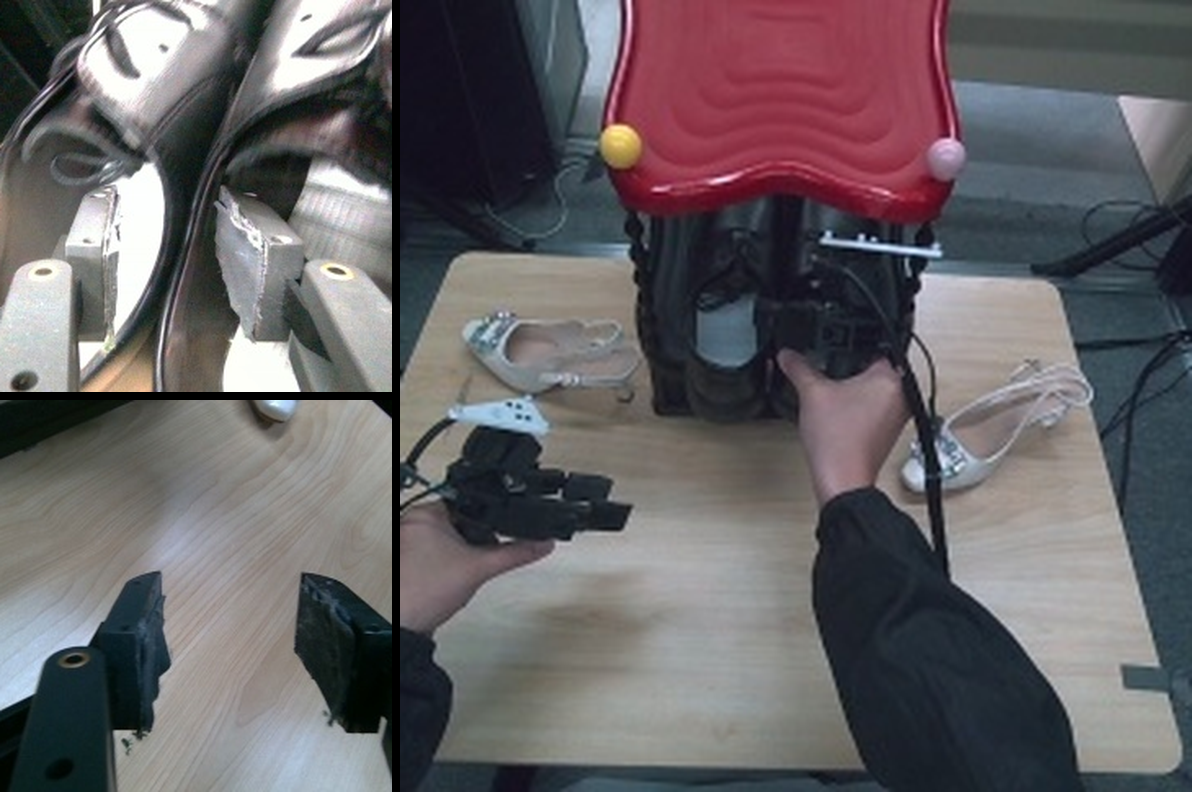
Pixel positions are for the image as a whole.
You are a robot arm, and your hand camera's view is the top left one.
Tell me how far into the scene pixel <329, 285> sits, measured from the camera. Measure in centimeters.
Pixel <329, 285> lies at roughly 7.0 centimeters from the camera.
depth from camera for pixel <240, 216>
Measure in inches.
The distance from the camera to pixel <240, 216> is 3.4 inches.
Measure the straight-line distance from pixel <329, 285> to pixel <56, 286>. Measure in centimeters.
The 3D distance between pixel <329, 285> and pixel <56, 286> comes to 5.0 centimeters.
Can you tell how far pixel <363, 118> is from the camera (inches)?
Looking through the camera, pixel <363, 118> is about 3.4 inches away.
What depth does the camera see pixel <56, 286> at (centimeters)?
In this image, the depth of pixel <56, 286> is roughly 6.1 centimeters.
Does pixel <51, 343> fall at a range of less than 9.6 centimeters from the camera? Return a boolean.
true
